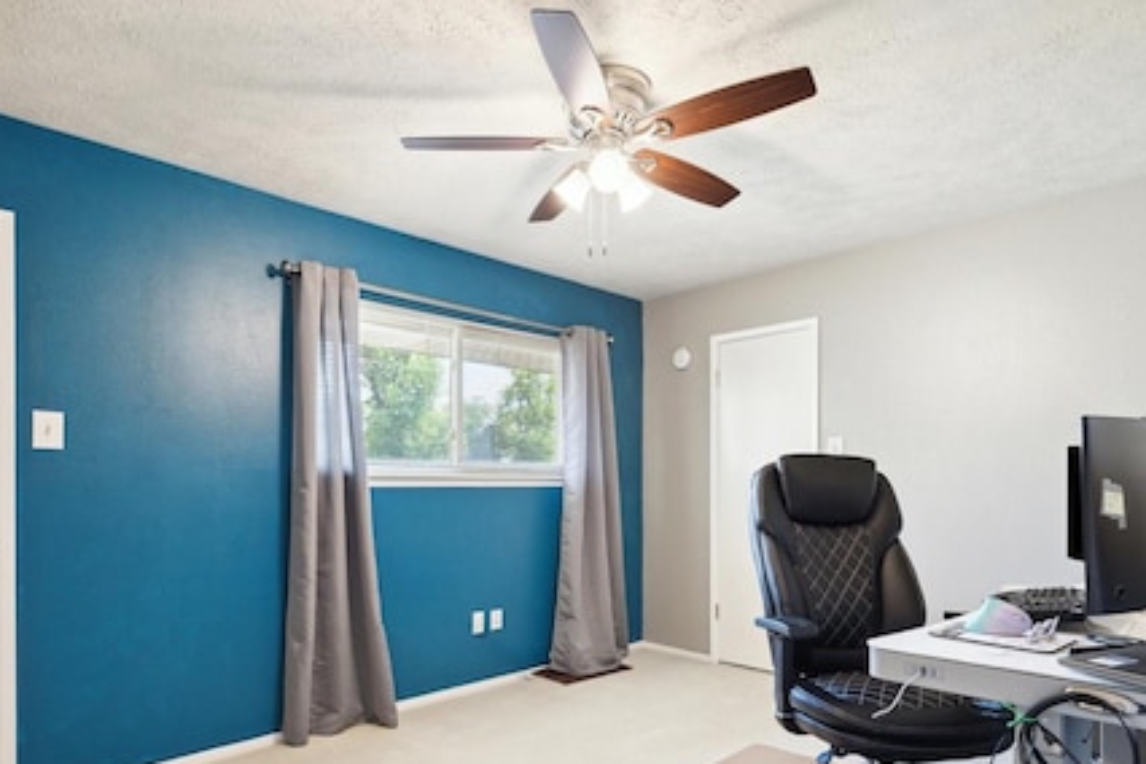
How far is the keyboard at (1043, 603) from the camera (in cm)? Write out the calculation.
Endpoints: (991, 595), (1083, 593)
Actual size ≈ 24.2 cm
Apparent size = √((1083 − 991)² + (595 − 593)²) = 92 px
Focal length ≈ 690 px
Depth = focal length × actual size ÷ apparent size = 690 × 24.2 ÷ 92 = 181.5 cm
